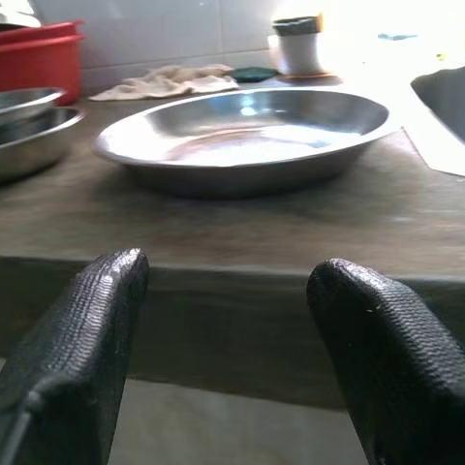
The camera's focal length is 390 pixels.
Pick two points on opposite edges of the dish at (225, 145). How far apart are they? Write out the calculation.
True size ≈ 15.4 cm
Edge pixels: (116, 162), (393, 119)
Size in pixels = √((393 - 116)² + (162 - 119)²) = 280 px
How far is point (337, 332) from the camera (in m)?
0.09
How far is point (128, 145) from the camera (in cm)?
25.9
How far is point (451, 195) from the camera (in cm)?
18.7
